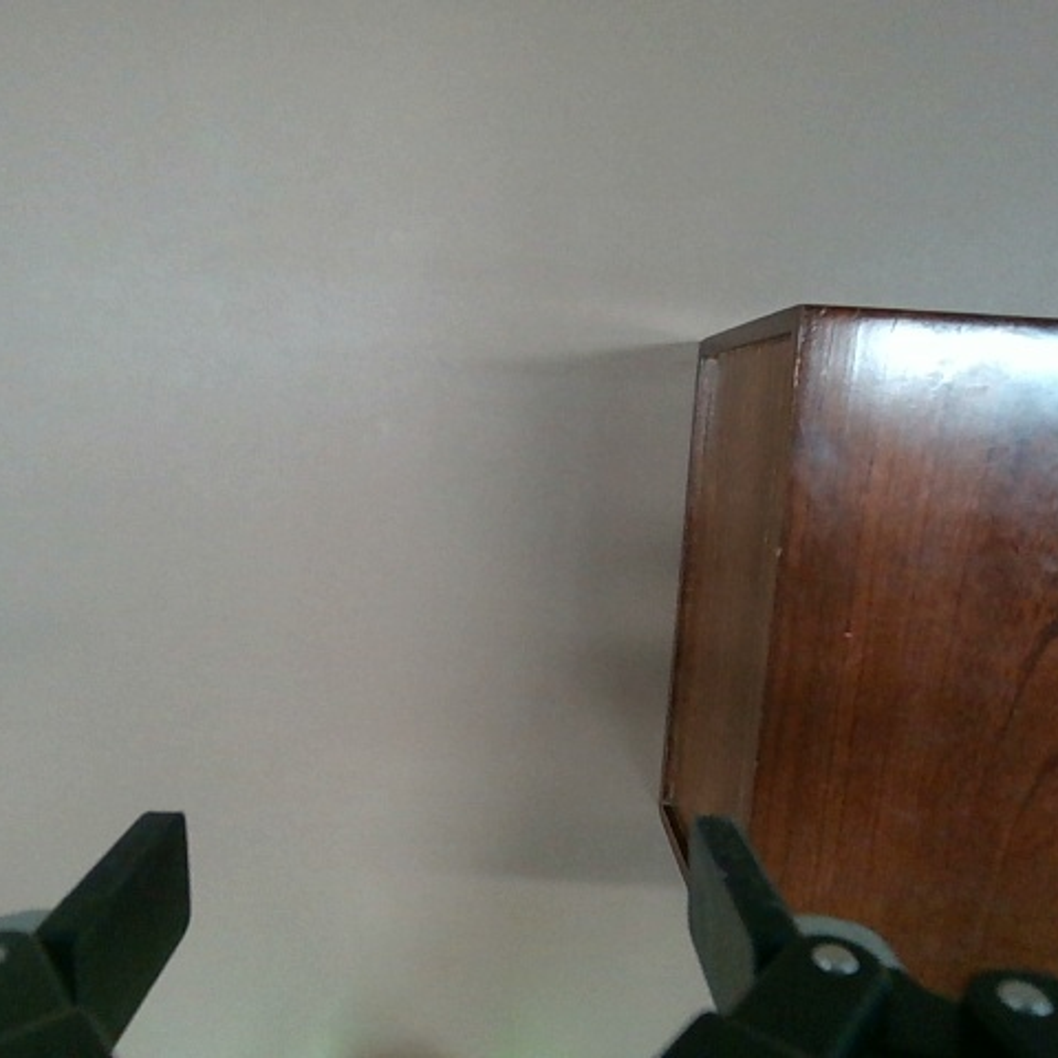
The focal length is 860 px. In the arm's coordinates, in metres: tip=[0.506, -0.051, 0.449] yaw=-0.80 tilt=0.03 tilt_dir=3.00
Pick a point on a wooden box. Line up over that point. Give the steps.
Wooden box: at (933, 673)
Going straight down, the gripper lands at: (494, 556)
Gap right in the picture ≈ 0.213 m
Gap up in the picture ≈ -0.031 m
Picture right, in the arm's axes = (cos(yaw), sin(yaw)) = (cos(-0.80), sin(-0.80)) = (0.697, -0.717)
Picture up, in the arm's axes = (-sin(yaw), cos(yaw)) = (0.717, 0.697)
Move = gap right × picture right + gap up × picture up = 0.213 × (0.697, -0.717) + (-0.031) × (0.717, 0.697) = (0.126, -0.174) m
Target = tip + move = (0.506, -0.051) + (0.126, -0.174) = (0.632, -0.225) m
Length of the move = √(0.126² + (-0.174)²) = 0.215 m
Already lined up (within 0.02 m)? 0.215 ≥ 0.02, so no
